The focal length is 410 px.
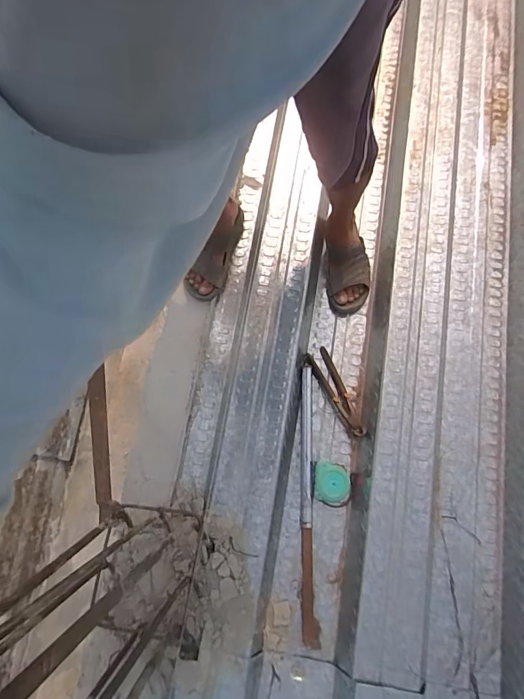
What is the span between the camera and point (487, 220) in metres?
1.128

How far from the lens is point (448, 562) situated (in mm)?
893

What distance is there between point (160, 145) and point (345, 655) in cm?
99.6

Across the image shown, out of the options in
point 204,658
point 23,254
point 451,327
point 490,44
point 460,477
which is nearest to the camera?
point 23,254

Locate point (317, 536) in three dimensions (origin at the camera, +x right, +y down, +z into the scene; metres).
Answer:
(0.124, 0.414, 0.910)

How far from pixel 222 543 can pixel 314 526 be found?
21.0 cm

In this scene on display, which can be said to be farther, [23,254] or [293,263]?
[293,263]

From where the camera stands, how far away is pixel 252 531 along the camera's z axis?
2.833 feet

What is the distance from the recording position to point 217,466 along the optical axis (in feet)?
3.049

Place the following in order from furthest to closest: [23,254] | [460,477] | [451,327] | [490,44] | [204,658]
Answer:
[490,44] > [451,327] > [460,477] > [204,658] > [23,254]

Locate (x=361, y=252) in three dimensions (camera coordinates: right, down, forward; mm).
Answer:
(246, -240, 1022)

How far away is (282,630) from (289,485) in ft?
0.945

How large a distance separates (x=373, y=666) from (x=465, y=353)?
0.706 metres

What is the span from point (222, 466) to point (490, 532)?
610 mm

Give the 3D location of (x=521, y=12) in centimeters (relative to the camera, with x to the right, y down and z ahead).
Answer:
(79.6, -103.3, 126.9)

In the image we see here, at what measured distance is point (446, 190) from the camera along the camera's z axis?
1070 millimetres

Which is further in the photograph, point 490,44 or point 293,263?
point 490,44

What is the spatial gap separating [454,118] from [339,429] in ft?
3.001

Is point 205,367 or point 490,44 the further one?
point 490,44

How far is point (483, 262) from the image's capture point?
3.574 ft

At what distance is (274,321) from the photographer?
3.221 feet

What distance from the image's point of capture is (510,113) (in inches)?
47.13

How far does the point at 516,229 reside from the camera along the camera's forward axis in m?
1.091
